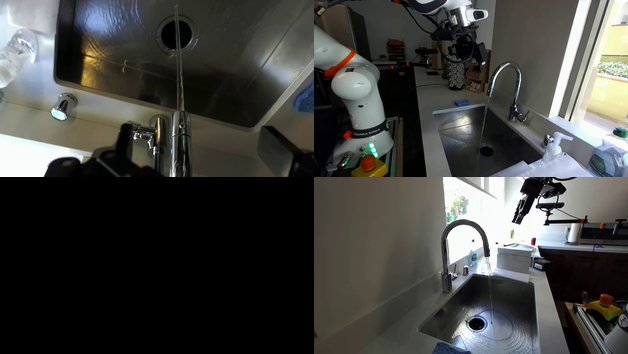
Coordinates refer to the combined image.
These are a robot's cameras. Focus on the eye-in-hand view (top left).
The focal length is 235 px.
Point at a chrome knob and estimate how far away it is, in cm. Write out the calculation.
Position in the image: (64, 106)
Edges: (54, 118), (72, 94)
Apparent span = √((72 - 54)² + (118 - 94)²) = 30 px
True span ≈ 7.1 cm
Distance from the camera = focal length · true span / apparent span = 235 · 7.1 / 30 = 55.6 cm
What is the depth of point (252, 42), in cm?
66.0
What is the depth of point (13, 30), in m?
0.478
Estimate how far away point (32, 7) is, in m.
0.421
